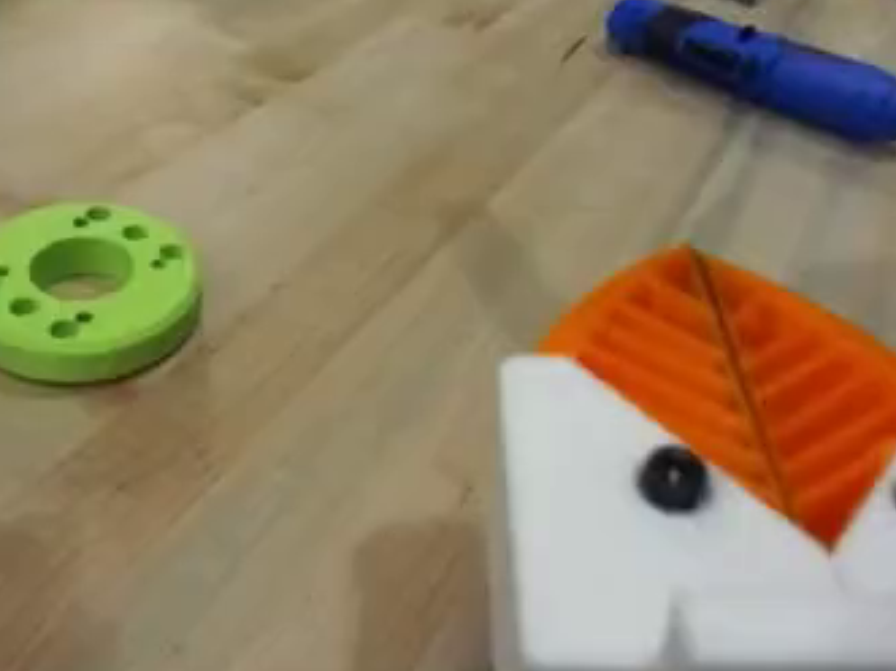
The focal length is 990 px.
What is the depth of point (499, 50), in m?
0.641
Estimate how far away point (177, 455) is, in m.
0.342
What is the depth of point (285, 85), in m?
0.556
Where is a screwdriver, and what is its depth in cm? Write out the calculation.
Pixel: (764, 60)
Edge pixels: (760, 106), (783, 36)
Size in the image = √((783 − 760)² + (106 − 36)²) = 74 px
Actual size ≈ 4.5 cm
Distance = focal length × actual size ÷ size in the image = 990 × 4.5 ÷ 74 = 60.2 cm
